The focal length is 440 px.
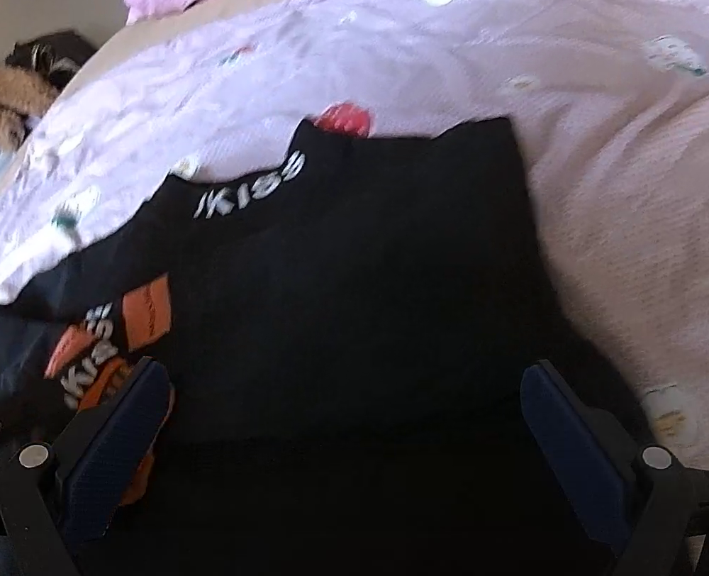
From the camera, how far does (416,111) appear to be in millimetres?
308

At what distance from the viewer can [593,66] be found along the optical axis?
272 mm

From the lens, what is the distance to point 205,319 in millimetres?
245

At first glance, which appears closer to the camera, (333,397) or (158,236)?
(333,397)

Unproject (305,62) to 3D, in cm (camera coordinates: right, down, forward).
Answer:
(-5.2, -23.6, 41.2)

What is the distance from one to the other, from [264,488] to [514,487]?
10.6 centimetres

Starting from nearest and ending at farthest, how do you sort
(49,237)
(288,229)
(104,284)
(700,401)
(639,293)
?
1. (700,401)
2. (639,293)
3. (288,229)
4. (104,284)
5. (49,237)

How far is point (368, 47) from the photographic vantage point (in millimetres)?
392

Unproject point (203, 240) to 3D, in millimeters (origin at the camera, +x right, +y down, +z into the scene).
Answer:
(-106, -32, 292)

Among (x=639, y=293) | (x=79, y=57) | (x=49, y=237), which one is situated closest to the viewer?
(x=639, y=293)

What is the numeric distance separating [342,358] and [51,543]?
16.3cm

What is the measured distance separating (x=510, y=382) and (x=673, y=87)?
0.835 ft

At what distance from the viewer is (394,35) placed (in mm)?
392

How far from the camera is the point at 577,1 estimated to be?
32.1 centimetres

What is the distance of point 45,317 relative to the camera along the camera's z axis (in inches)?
11.83

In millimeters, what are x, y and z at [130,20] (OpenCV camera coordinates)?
(-738, -859, 1087)

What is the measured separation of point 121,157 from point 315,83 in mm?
246

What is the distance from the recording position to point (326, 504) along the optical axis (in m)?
0.166

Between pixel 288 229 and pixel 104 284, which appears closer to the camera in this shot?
pixel 288 229

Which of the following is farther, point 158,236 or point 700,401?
point 158,236

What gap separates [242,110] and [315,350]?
0.293m

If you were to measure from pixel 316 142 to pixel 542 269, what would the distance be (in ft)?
0.611

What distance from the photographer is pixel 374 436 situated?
0.579ft
